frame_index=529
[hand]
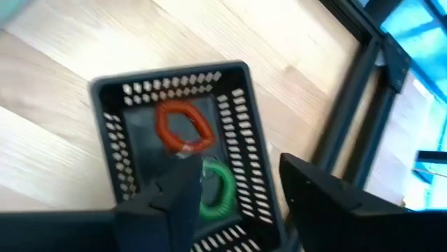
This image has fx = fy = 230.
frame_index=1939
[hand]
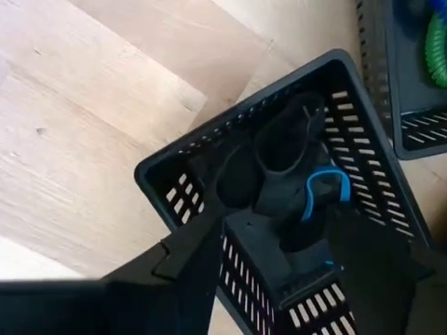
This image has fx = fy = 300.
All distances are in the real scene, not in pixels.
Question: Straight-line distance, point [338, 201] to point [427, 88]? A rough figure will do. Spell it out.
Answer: nine centimetres

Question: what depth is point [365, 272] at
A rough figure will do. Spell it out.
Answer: eight centimetres

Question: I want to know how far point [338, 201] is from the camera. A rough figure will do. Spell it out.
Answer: nineteen centimetres

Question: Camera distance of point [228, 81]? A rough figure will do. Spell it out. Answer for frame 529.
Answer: nineteen centimetres

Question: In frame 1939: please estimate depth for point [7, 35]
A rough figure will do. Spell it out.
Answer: eighteen centimetres

